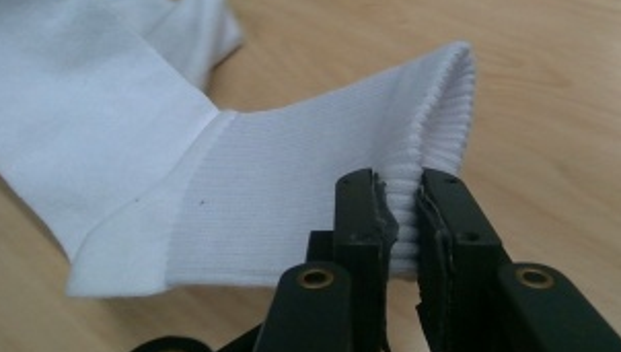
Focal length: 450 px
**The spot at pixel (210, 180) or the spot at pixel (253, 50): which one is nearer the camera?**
The spot at pixel (210, 180)

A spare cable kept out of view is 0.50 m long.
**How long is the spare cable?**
0.50 m

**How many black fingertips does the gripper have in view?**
There are two black fingertips in view.

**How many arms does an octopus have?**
Eight arms

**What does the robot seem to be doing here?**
Grasping a white garment's ribbed cuff

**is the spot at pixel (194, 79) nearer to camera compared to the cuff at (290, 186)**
No

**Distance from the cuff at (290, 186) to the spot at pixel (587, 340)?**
0.101 m

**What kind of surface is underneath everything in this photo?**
It is a light brown surface with a wood grain.

